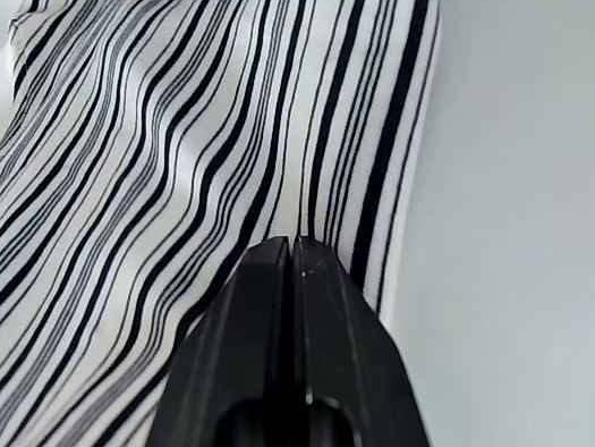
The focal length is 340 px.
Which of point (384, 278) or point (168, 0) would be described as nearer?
point (384, 278)

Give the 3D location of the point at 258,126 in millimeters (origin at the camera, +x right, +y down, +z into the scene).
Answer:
(-13, -32, 114)

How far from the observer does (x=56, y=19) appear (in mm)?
182

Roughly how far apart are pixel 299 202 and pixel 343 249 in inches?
0.76

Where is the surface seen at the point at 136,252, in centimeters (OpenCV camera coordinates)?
(-5.1, 0.9, 11.0)

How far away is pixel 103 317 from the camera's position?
10.5cm

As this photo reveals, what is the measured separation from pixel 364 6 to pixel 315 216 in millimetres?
69

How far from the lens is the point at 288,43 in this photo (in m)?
0.119

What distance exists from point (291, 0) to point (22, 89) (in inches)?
5.61

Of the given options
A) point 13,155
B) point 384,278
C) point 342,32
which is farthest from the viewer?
point 13,155

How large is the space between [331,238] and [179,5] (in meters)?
0.134

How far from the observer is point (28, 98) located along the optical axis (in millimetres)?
169

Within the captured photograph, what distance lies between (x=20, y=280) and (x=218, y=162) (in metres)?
0.085

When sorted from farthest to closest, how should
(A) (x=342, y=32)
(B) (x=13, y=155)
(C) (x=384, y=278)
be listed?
(B) (x=13, y=155), (A) (x=342, y=32), (C) (x=384, y=278)

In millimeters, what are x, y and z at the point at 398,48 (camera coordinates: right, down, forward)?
(29, -50, 100)

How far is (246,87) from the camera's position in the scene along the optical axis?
122 millimetres

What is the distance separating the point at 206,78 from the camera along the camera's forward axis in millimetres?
132

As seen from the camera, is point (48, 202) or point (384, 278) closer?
point (384, 278)

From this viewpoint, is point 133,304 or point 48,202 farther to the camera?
point 48,202

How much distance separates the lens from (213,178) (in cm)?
11.1

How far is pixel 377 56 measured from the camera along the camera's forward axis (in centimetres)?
10.2

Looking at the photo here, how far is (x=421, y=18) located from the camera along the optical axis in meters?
0.101
